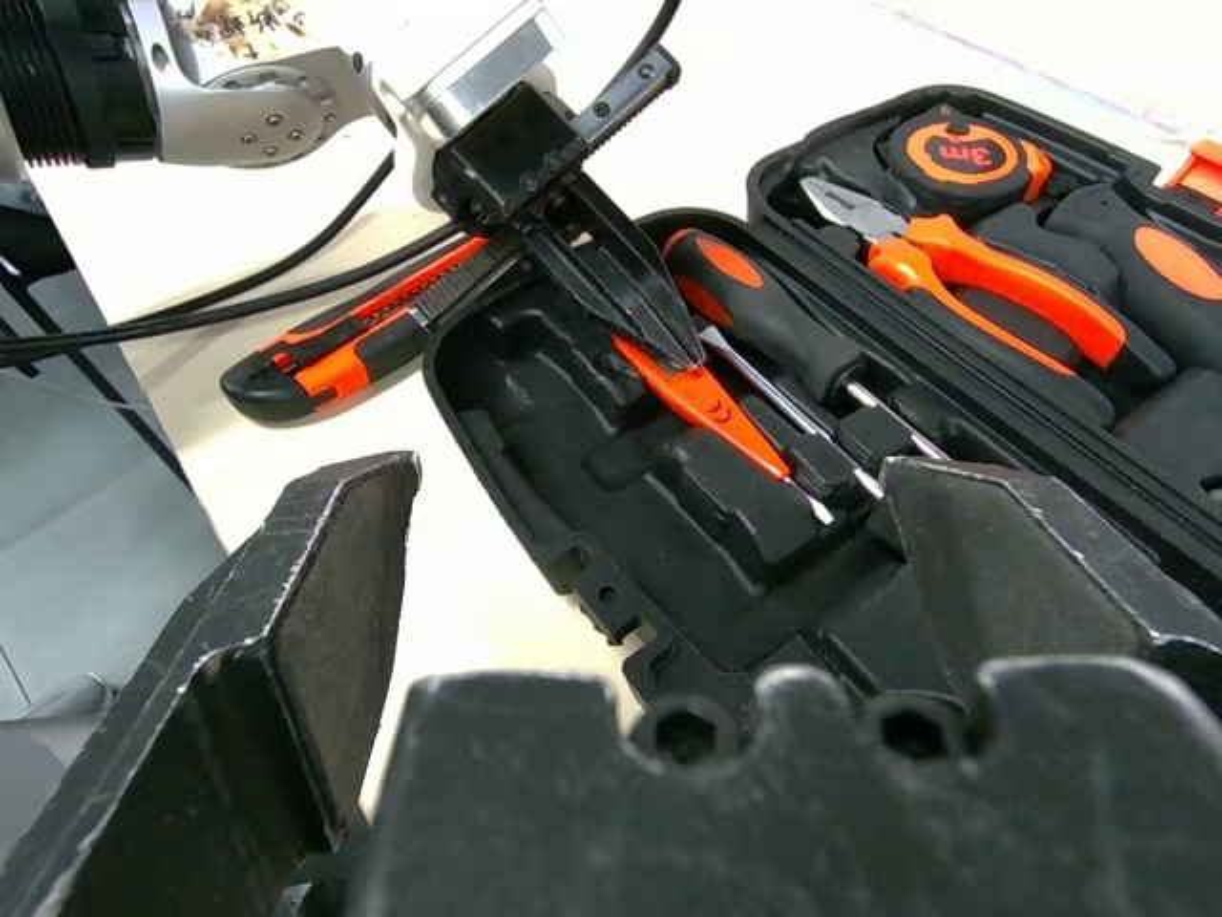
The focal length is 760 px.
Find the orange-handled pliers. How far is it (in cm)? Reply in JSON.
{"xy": [923, 253], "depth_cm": 25.6}
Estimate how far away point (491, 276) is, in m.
0.254
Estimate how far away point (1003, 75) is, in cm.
37.5
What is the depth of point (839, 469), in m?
0.215
